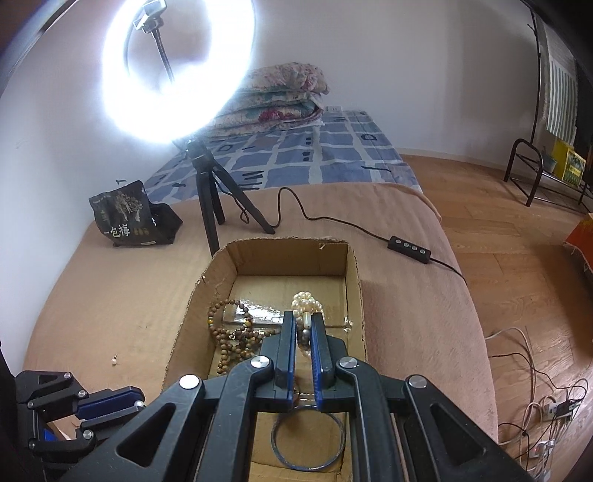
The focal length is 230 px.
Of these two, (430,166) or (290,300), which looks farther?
(430,166)

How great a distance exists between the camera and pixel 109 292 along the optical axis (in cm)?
33.5

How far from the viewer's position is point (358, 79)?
1.048 m

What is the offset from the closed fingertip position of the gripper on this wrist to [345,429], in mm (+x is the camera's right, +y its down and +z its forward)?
(44, 125, 37)

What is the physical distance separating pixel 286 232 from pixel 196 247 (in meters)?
0.171

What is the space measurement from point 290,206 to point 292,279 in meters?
0.186

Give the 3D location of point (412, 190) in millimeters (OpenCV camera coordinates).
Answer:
(249, -147, 437)

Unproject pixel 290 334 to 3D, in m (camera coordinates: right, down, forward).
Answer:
(-0.004, 0.034, 0.099)

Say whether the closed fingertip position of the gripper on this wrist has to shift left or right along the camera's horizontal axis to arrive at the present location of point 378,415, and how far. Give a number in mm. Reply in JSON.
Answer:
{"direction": "right", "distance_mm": 22}

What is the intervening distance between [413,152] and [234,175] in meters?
1.340

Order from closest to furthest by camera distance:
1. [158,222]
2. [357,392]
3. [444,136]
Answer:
[357,392] → [158,222] → [444,136]

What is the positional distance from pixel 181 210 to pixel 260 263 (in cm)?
32.9

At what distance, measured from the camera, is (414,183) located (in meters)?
0.477

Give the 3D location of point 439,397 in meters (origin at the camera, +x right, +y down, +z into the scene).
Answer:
(0.047, 0.046, 0.054)

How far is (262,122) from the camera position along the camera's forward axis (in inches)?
35.55

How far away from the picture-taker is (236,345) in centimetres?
23.5

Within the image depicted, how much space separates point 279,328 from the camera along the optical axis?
25.5 cm

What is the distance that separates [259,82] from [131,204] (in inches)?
29.98

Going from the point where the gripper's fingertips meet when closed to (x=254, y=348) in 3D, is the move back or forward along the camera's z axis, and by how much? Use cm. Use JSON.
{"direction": "forward", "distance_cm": 10.7}

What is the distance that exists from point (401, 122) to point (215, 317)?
62.05 inches

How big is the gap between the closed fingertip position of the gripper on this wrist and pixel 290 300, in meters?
0.154

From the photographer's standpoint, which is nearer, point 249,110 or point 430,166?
point 249,110

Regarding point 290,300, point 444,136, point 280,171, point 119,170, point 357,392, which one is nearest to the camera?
point 357,392

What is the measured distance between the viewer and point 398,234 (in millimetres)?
352

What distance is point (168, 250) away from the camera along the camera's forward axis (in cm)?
39.9

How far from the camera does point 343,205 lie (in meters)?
0.417

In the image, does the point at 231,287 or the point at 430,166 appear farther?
the point at 430,166
